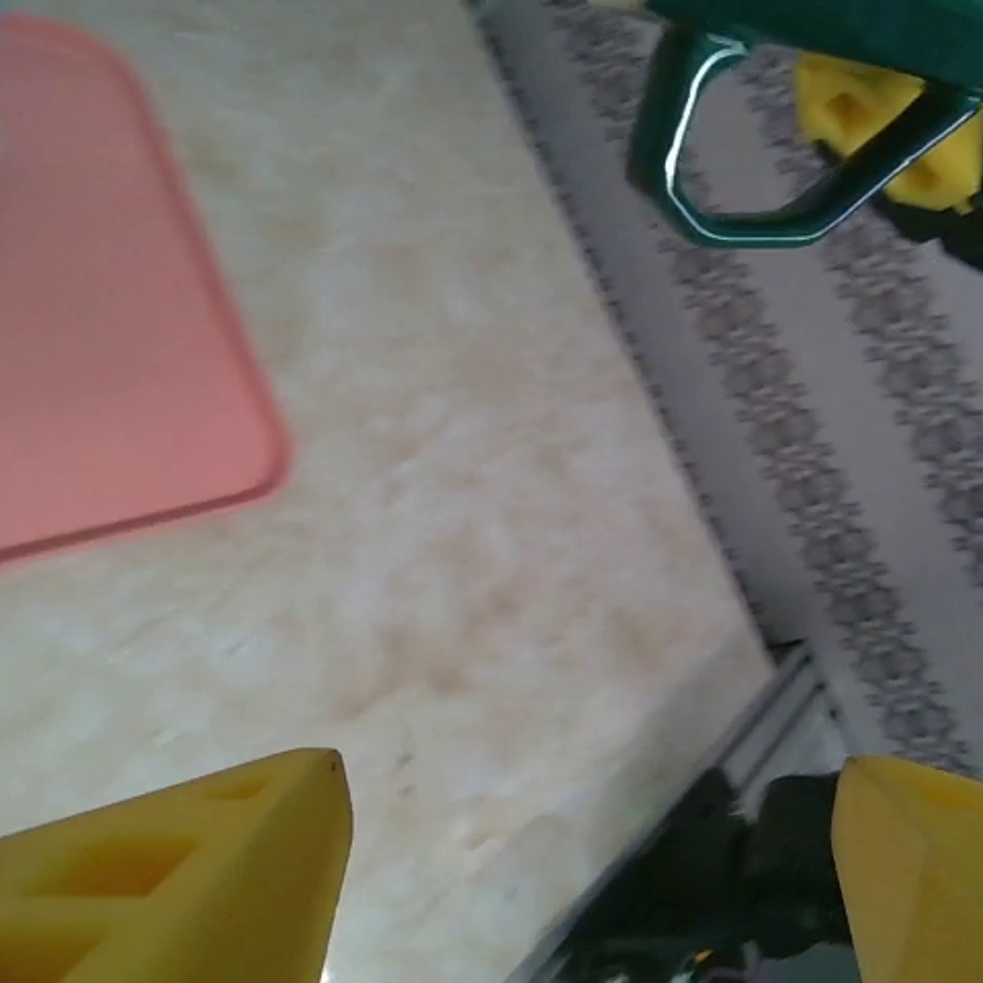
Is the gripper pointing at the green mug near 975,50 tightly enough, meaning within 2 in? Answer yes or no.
no
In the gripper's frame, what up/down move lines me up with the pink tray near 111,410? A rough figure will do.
Move the gripper 2 in down.
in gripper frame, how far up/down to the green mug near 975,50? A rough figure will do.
It's 3 in up in the gripper's frame.
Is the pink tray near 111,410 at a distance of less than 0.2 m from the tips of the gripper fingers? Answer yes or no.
no
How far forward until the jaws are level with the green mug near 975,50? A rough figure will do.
About 4 in along the axis.
